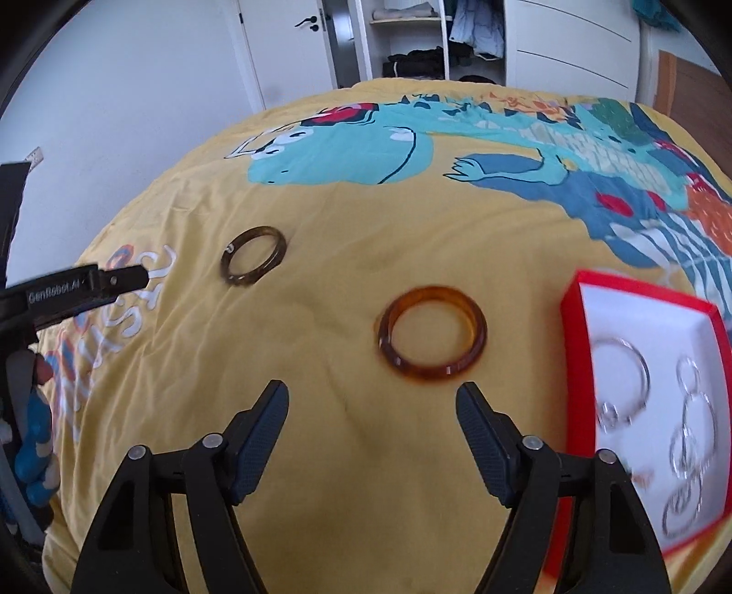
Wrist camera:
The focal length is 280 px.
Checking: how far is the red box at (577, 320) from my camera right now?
About 151 mm from the camera.

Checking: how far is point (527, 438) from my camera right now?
About 72 mm from the camera.

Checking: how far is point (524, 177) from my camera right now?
About 292 mm from the camera.

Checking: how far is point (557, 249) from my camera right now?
About 213 mm from the camera.

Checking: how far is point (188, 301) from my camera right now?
About 250 mm from the camera.

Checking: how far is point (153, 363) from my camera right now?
About 207 mm from the camera.

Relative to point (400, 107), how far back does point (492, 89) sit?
That's about 163 mm.

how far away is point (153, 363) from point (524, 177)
roughly 468 mm

